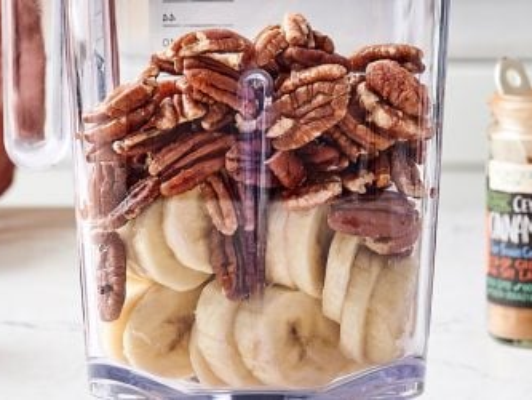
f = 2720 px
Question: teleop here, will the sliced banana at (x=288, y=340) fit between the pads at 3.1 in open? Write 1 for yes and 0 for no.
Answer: 1

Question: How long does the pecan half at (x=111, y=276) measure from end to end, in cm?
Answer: 3.4 cm

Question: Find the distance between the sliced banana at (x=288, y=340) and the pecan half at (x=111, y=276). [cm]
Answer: 7.5 cm

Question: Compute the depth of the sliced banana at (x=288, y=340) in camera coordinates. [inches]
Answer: 41.1 in

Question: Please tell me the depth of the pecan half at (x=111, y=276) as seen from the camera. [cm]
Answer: 105.9 cm

